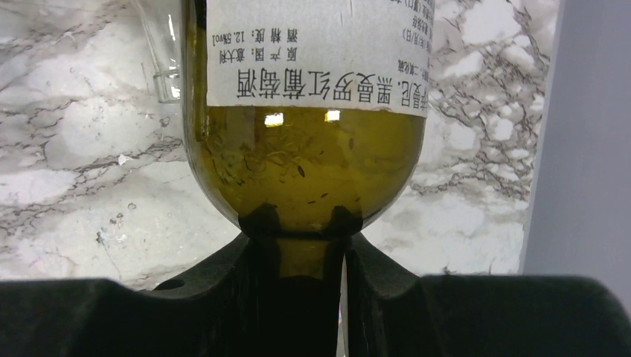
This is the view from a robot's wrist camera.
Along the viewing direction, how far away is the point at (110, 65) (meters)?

Around 0.231 m.

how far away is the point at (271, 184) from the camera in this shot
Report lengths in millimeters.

Around 85 mm.

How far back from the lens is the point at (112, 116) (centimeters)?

Around 23.8 cm.

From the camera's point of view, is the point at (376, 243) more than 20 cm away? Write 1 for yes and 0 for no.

1

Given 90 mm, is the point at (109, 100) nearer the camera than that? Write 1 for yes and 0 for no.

0

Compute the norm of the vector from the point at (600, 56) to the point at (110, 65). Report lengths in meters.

Around 0.423 m.

